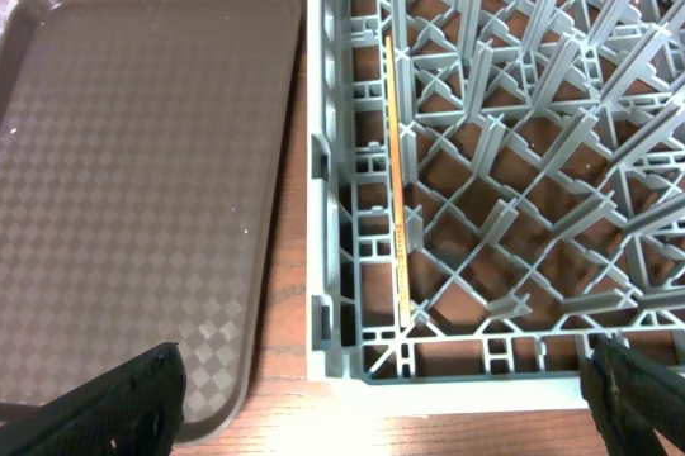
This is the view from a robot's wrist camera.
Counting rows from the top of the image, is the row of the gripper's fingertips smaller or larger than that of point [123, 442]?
The row number is smaller for the gripper's fingertips.
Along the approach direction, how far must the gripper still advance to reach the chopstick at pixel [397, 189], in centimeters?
22.2 centimeters forward.
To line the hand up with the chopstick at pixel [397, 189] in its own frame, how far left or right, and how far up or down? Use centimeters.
Move 1.3 centimeters right and 3.3 centimeters down.
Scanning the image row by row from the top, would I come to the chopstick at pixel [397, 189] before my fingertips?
Yes.
